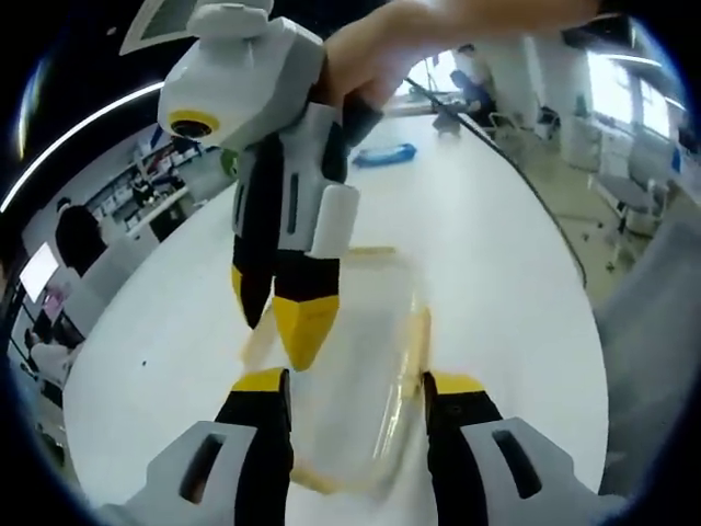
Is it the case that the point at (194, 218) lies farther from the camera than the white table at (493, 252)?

Yep

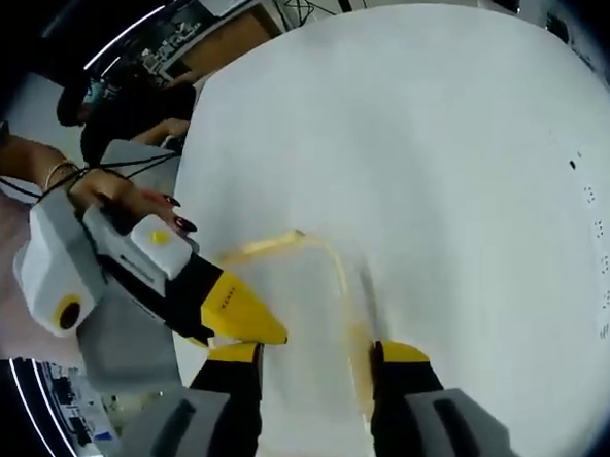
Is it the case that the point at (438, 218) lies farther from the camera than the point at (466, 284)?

Yep

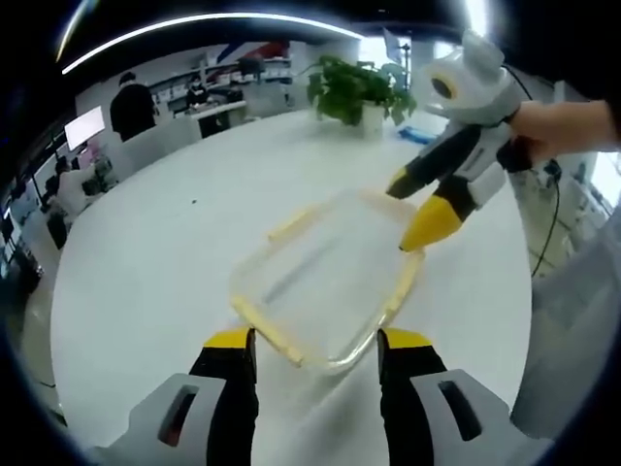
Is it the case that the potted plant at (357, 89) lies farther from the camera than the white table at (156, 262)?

Yep

